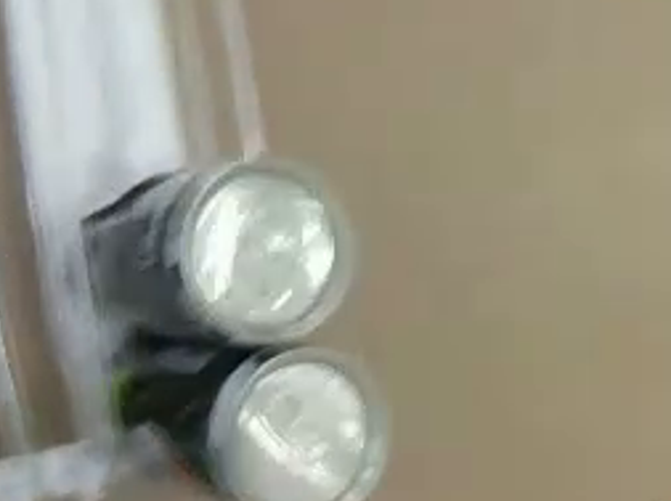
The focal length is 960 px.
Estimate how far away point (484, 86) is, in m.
0.51
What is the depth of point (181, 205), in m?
0.27
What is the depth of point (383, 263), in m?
0.47
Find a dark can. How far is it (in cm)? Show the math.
Position in the image: (234, 250)
Edge pixels: (207, 170), (232, 340)
Span in the image = sqrt((232 - 207)**2 + (340 - 170)**2) = 172 px
Real span ~ 5.0 cm
Distance = focal length * real span / span in the image = 960 * 5.0 / 172 = 27.9 cm
